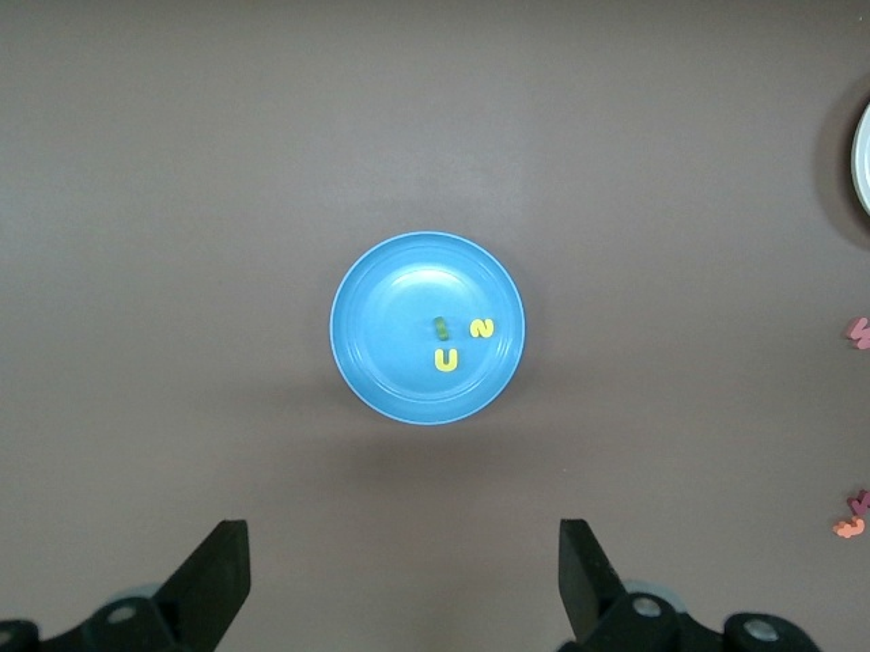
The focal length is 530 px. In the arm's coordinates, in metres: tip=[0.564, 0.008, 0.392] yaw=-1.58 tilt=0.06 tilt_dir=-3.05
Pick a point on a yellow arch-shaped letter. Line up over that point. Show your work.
Yellow arch-shaped letter: pixel (451, 366)
Going straight down, the gripper lands at: (427, 337)
Error right in the image ≈ 0.025 m
Error up in the image ≈ -0.031 m
Image right, in the arm's axes = (cos(yaw), sin(yaw)) = (cos(-1.58), sin(-1.58)) = (-0.009, -1.000)
Image up, in the arm's axes = (-sin(yaw), cos(yaw)) = (1.000, -0.009)
Move = error right * image right + error up * image up = 0.025 * (-0.009, -1.000) + (-0.031) * (1.000, -0.009) = (-0.031, -0.025) m
Goal = tip + move = (0.564, 0.008) + (-0.031, -0.025) = (0.533, -0.017) m
Length of the move = sqrt((-0.031)^2 + (-0.025)^2) = 0.040 m
Lined up before the move (within 0.02 m)? 0.040 >= 0.02, so no
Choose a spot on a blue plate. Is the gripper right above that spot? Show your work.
Blue plate: pixel (427, 322)
Going straight down, the gripper lands at: (427, 337)
Error right in the image ≈ 0.001 m
Error up in the image ≈ 0.016 m
Image right, in the arm's axes = (cos(yaw), sin(yaw)) = (cos(-1.58), sin(-1.58)) = (-0.009, -1.000)
Image up, in the arm's axes = (-sin(yaw), cos(yaw)) = (1.000, -0.009)
Move = error right * image right + error up * image up = 0.001 * (-0.009, -1.000) + 0.016 * (1.000, -0.009) = (0.016, -0.001) m
Goal = tip + move = (0.564, 0.008) + (0.016, -0.001) = (0.580, 0.007) m
Length of the move = sqrt(0.016^2 + (-0.001)^2) = 0.016 m
Lined up (within 0.02 m)? 0.016 < 0.02, so yes
